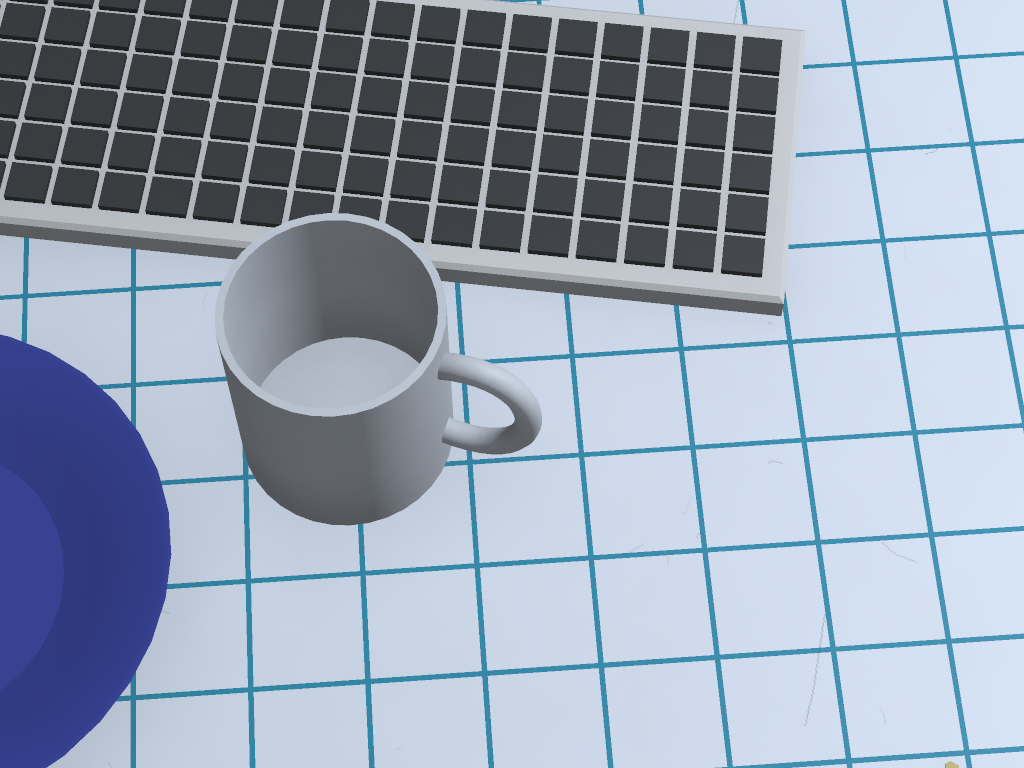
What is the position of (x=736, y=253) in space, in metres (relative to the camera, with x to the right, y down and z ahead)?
(0.088, -0.051, 0.939)

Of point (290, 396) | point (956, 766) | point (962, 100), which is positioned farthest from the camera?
point (962, 100)

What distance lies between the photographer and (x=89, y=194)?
0.953 m

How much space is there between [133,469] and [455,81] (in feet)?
0.698

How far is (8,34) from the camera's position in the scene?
3.242 feet

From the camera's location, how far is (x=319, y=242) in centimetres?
87.2

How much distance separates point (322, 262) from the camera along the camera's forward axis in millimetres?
885

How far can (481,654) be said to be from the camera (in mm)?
882

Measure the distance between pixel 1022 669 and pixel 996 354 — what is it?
130mm

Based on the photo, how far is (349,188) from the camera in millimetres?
954

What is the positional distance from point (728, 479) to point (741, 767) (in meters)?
0.114

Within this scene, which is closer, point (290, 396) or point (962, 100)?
point (290, 396)

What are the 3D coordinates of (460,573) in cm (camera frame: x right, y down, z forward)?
(-1.9, 7.1, 89.7)

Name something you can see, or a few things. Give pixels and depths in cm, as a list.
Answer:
- mug [348, 347]: 93.6 cm

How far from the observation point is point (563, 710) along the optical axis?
2.862ft

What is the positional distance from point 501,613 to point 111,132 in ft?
0.843

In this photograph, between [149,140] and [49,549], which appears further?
[149,140]

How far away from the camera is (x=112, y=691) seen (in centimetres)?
85.2
